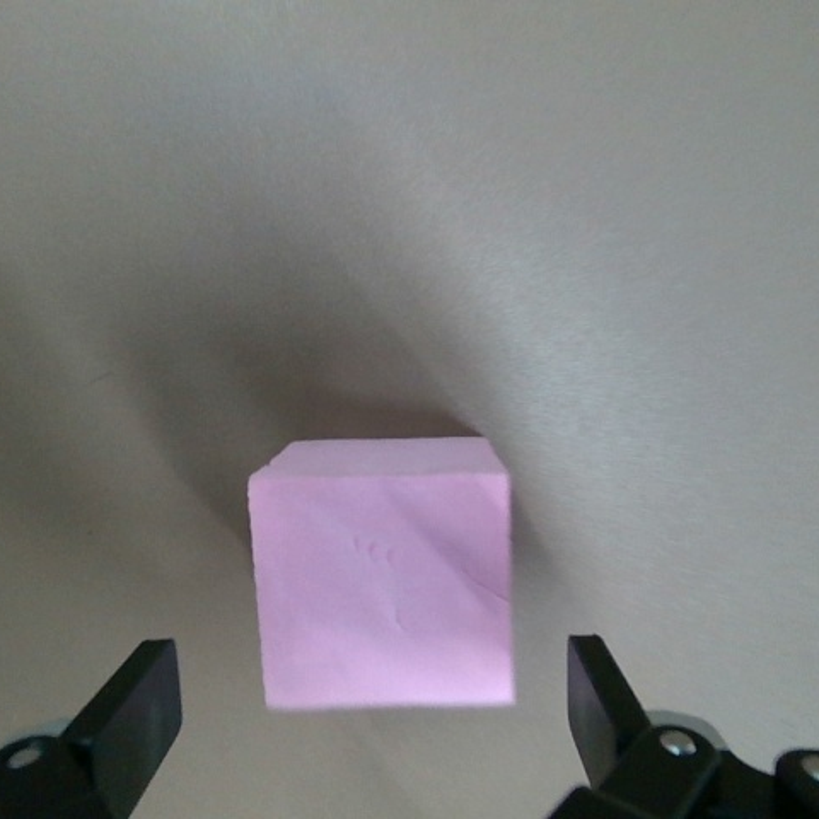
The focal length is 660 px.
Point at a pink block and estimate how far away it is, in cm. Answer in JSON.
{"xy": [377, 536], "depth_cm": 15.4}
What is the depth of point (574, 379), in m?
0.21
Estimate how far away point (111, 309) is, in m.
0.21
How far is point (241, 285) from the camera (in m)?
0.21
